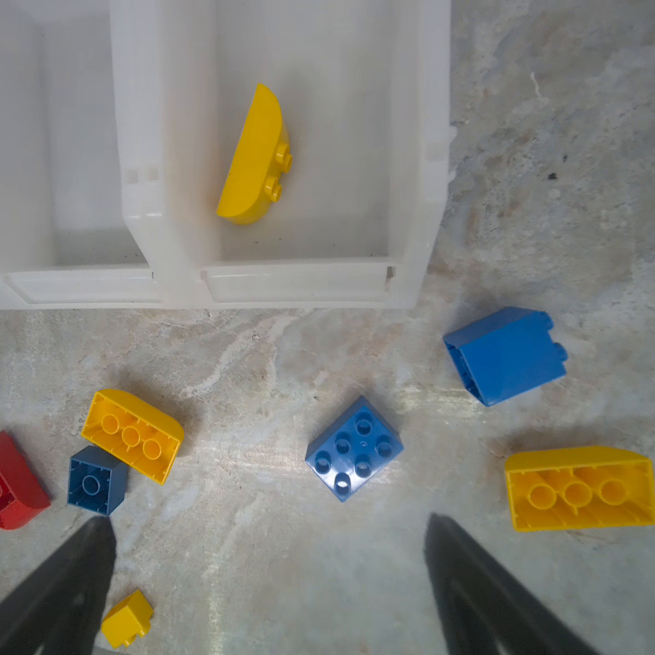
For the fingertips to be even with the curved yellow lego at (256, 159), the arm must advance 5.6 in.
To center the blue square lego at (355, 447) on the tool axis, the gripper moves 1.7 in to the right and 2.5 in down.
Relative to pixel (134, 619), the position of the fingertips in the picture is higher.
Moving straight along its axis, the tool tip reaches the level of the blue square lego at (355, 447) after 3.9 in.
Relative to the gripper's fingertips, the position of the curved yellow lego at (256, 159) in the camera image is higher.
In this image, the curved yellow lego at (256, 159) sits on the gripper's left.
